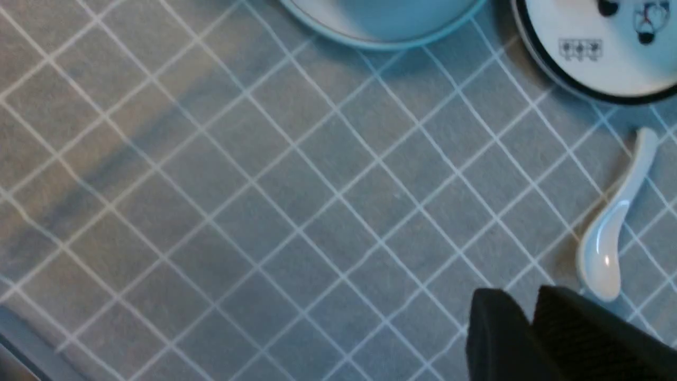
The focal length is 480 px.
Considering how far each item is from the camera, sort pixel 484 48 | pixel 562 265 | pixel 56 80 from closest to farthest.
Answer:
pixel 56 80, pixel 484 48, pixel 562 265

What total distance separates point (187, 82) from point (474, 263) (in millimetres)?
241

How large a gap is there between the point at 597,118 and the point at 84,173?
369mm

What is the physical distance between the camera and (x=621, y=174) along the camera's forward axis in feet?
1.249

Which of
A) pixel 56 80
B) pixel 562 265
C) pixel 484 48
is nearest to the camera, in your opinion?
pixel 56 80

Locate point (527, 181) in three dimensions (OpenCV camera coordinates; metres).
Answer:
(0.137, -0.014, 0.365)

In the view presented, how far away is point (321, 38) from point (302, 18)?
0.96 inches

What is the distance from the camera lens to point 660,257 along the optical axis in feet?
1.287

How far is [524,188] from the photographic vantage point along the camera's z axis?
0.365 metres

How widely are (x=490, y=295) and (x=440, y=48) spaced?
0.274 meters

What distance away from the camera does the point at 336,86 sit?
1.087ft

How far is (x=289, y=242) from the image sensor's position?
1.100ft

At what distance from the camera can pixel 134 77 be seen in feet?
1.009

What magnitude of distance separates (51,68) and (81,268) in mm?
127

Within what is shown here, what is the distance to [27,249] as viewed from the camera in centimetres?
30.4

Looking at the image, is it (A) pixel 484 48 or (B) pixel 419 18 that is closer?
(B) pixel 419 18

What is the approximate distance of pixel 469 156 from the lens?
13.97 inches

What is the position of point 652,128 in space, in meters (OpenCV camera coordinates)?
(0.241, -0.056, 0.382)

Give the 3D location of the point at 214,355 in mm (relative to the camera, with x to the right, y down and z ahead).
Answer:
(-92, 108, 332)

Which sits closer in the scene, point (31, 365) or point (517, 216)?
point (31, 365)

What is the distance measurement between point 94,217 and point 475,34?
0.948ft

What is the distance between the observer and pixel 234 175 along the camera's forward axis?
1.064 feet
